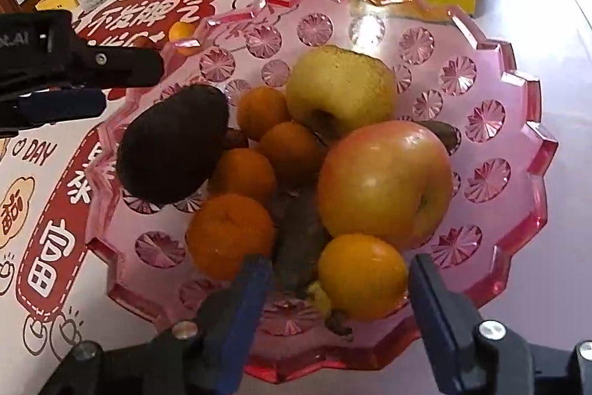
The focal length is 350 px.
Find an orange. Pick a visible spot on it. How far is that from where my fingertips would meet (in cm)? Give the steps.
Where the fingertips would meet: pixel (339, 267), depth ≈ 12.9 cm
Orange: pixel (361, 274), depth ≈ 12.5 cm
Ahead = object depth - fingertip depth = 12.5 - 12.9 = -0.4 cm
Right of the fingertips ≈ 0.8 cm
Down from the fingertips ≈ 0.2 cm
Distance = √(ahead² + right² + down²) = √((-0.4)² + 0.8² + 0.2²) = 0.9 cm
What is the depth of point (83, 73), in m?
0.11
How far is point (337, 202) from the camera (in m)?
0.15
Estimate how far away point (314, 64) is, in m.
0.21
